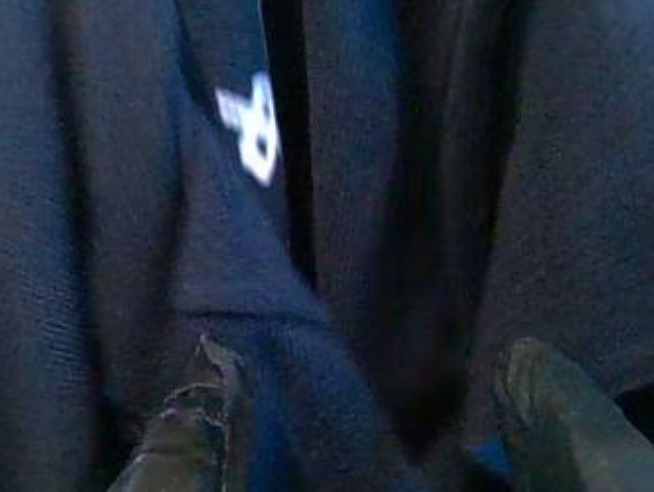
(1) is the spot at pixel (538, 215) nearer to camera compared to the spot at pixel (234, 387)
Solution: No
(2) Which of the two, the spot at pixel (339, 483) or the spot at pixel (236, 397), is further from the camera?
Solution: spot at pixel (339, 483)
(3) How much distance separates the camera from the spot at pixel (530, 455)? In cm, please. A rough figure will do.
Solution: 9
(4) Estimate how far the spot at pixel (339, 483) lies from the spot at pixel (530, 455) in the physical scene. In cm, please. A rough figure will do.
Solution: 4
(5) Distance of the spot at pixel (197, 409) from camera < 20 centimetres?
Solution: Yes
(6) how far between the spot at pixel (197, 409) and the spot at pixel (538, 215)
In cm, please. A rough figure will do.
Solution: 7
